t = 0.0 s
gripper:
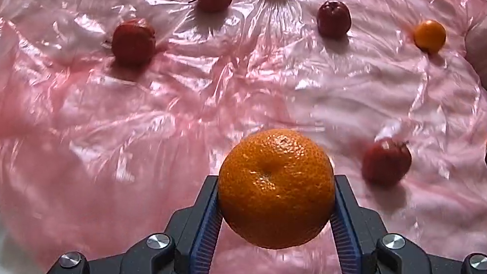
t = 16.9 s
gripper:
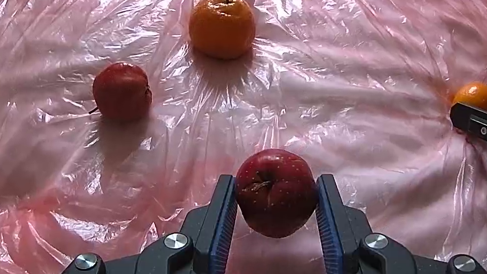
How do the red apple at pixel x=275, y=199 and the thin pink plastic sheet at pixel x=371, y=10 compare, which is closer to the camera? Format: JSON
{"value": "red apple"}
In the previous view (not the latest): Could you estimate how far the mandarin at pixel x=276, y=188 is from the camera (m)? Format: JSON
{"value_m": 0.094}
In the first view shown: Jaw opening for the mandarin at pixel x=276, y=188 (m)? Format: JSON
{"value_m": 0.040}
